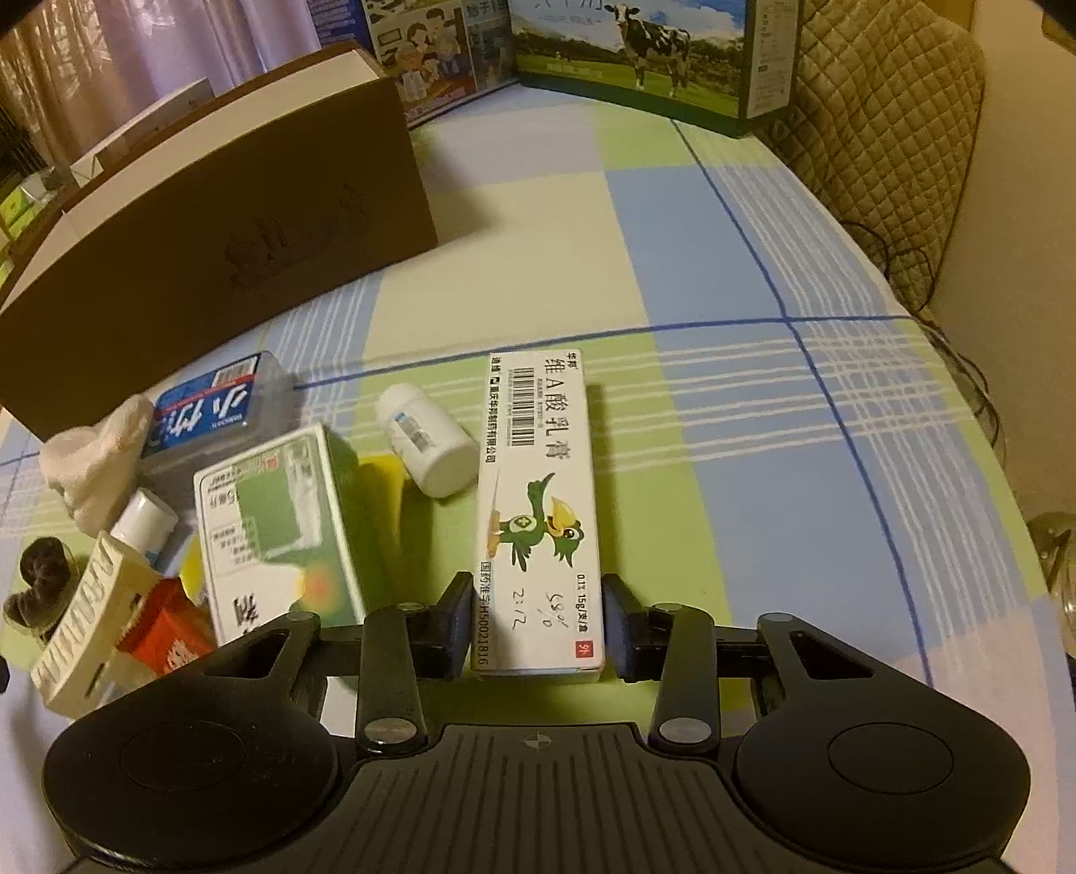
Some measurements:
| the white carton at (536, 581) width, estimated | 3 centimeters. |
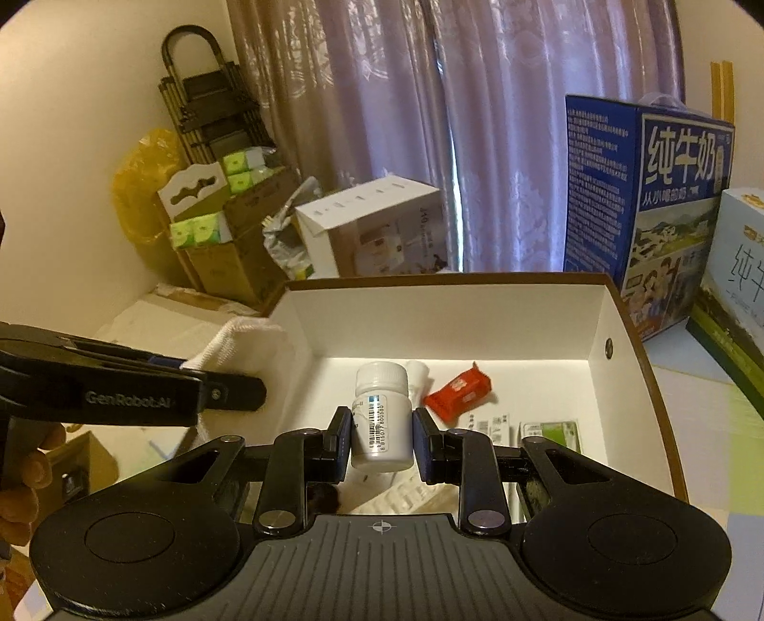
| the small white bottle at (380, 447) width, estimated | 2 centimeters. |
